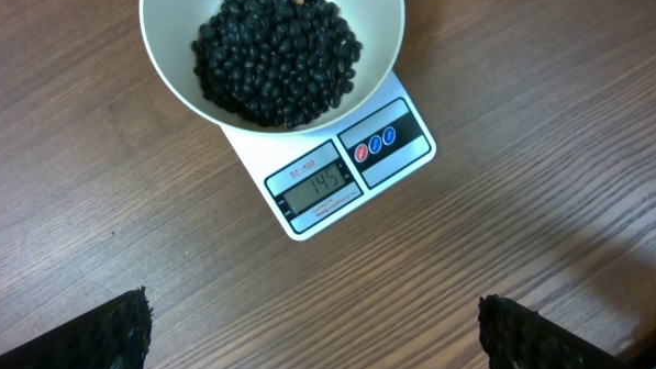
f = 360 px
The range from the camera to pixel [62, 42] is 31.5 cm.
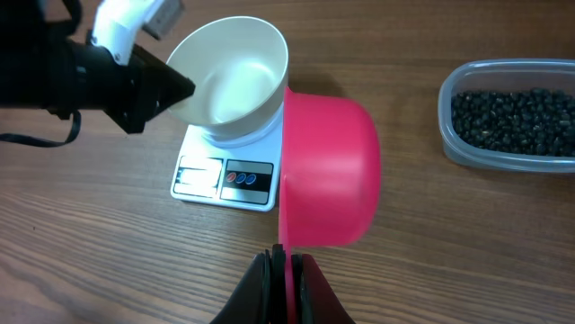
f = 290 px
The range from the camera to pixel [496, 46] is 40.1 cm.
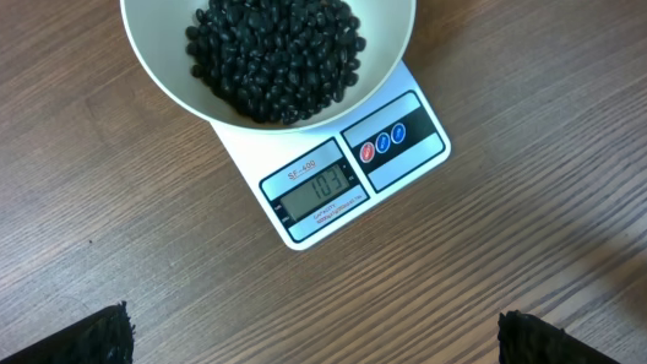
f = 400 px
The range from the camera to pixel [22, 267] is 30.3 cm.
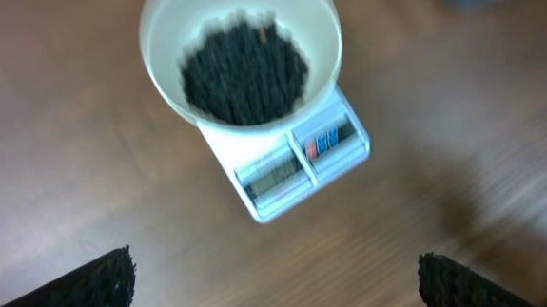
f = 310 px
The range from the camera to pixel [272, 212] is 32.5 cm.
